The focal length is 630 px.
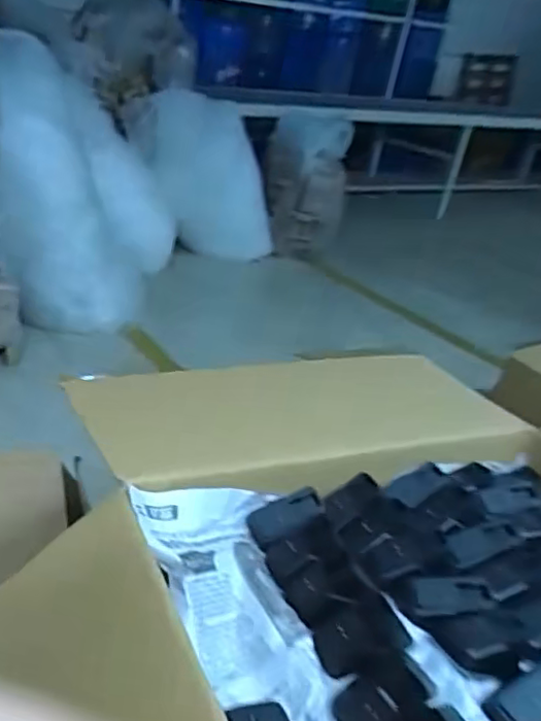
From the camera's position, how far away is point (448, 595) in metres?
0.496

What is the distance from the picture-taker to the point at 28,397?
211.0 centimetres

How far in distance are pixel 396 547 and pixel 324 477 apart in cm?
9.5

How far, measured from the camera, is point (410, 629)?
1.555 feet

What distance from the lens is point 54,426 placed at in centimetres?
205.4

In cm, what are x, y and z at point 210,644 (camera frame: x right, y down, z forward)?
(-4.6, 22.0, 44.1)

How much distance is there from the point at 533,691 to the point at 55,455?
37.29 inches

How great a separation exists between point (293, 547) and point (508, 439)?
313 millimetres

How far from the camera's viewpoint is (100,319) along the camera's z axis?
2701 millimetres

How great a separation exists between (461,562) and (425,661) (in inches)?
4.98

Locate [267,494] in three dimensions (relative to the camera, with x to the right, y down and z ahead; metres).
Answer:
(-0.006, 0.134, 0.576)

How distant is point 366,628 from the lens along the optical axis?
0.469m

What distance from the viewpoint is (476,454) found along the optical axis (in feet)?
2.332

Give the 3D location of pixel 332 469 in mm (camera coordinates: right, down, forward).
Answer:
(54, 113, 598)

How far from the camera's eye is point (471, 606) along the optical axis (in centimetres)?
48.9

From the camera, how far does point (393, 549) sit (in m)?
0.538
